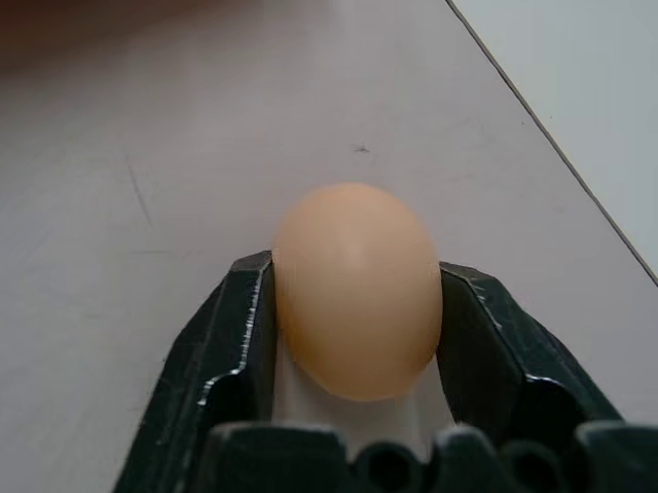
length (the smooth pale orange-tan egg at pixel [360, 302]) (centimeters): 5
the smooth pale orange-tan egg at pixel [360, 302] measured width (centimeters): 3
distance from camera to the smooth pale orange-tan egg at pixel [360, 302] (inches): 3
